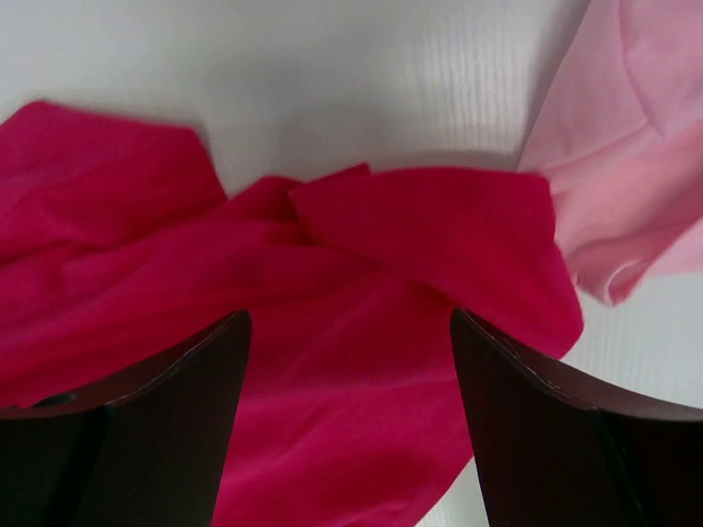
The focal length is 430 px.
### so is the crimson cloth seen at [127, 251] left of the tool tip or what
Yes.

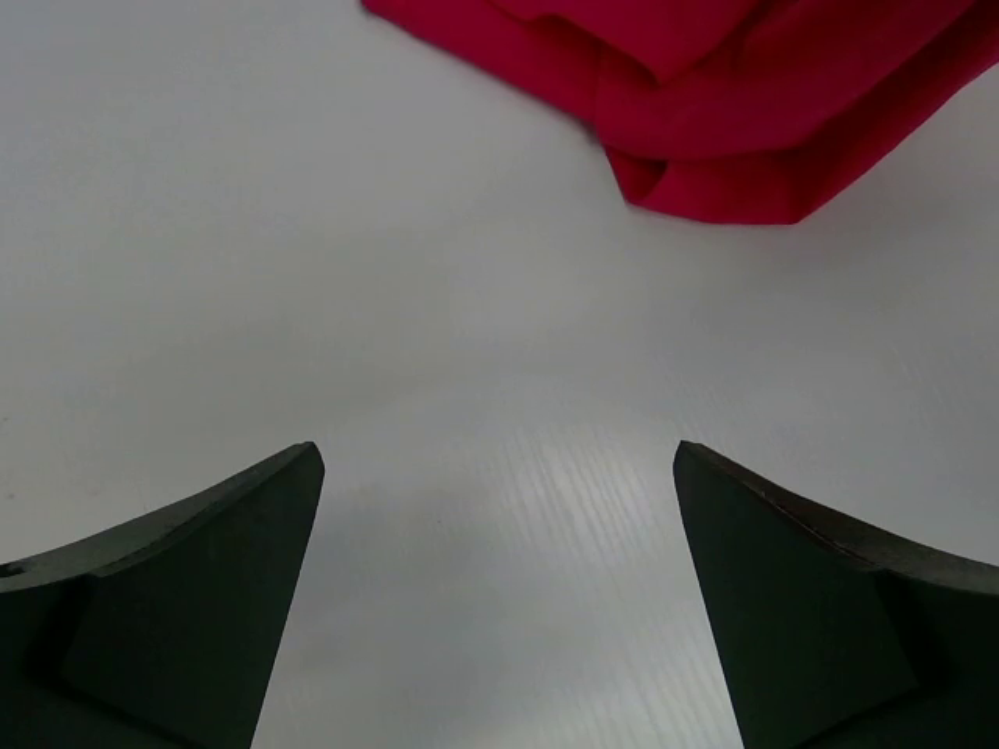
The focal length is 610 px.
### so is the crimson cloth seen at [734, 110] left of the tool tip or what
No.

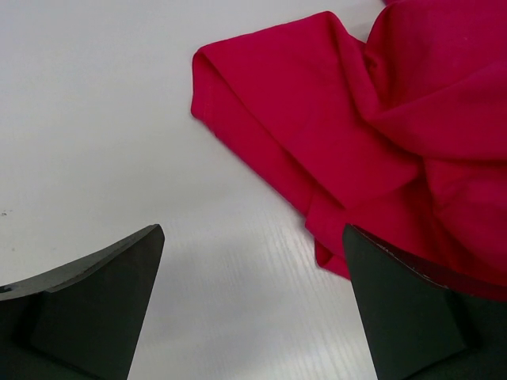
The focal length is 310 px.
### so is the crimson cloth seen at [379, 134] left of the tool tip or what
No.

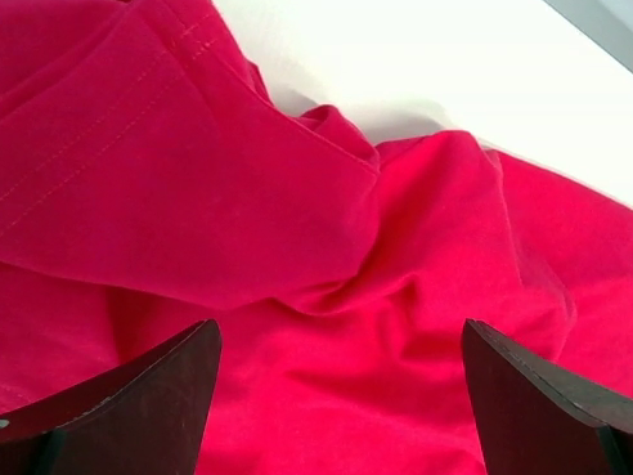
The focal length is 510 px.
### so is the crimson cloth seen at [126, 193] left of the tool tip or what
Yes.

